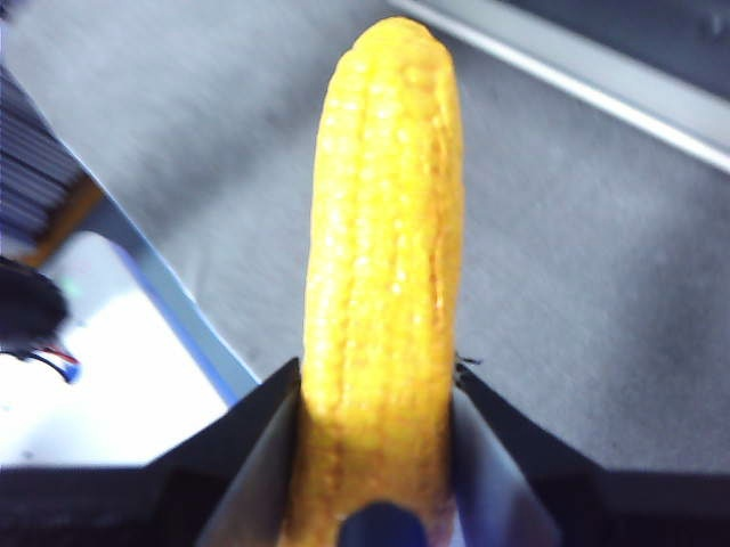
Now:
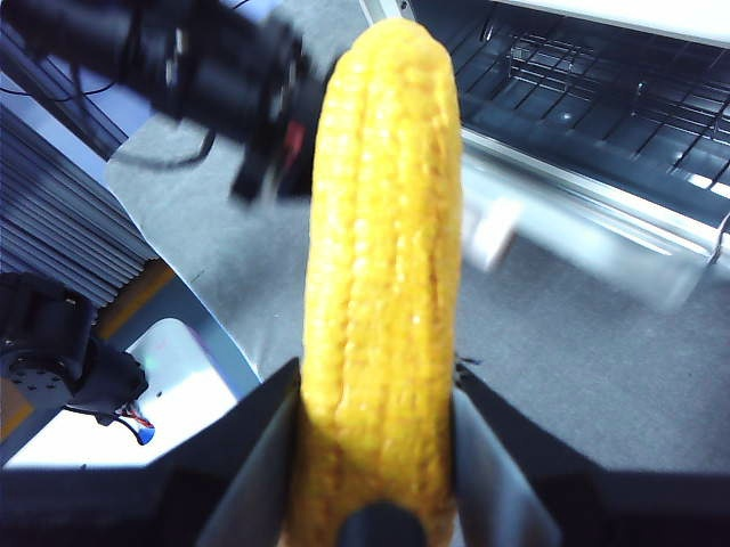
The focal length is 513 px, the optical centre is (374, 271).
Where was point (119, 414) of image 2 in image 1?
[40, 350]
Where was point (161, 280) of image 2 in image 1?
hidden
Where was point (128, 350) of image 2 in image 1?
[45, 272]
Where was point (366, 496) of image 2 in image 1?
moved
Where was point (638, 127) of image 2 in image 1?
out of view
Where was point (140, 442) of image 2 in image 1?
[67, 381]
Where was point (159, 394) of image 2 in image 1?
[80, 323]
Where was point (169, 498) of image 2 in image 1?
on the gripper
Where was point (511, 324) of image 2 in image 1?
[493, 246]
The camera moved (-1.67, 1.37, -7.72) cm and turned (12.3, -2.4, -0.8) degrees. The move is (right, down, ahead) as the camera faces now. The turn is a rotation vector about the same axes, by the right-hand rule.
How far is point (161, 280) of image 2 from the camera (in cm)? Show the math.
Same point in image 1: hidden, so can't triangulate
Depth ~ 169.9 cm
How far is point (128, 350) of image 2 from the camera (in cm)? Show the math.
Same point in image 1: (45, 272)
Lens distortion: small
With the camera's turn undone = (45, 272) rotated by (-12.3, 2.4, 0.8) degrees = (67, 378)
Shift in x = 67 - 128 = -61 px
Pixels from centre = 67 - 374 = -307 px
Depth = (focal length * move right - pixels from centre * move ahead) / shift = (513 * (-1.67) - (-307) * (-7.72)) / (-61) = (-856.71 - 2370.04) / (-61) = -3226.75 / (-61) = 52.9 cm
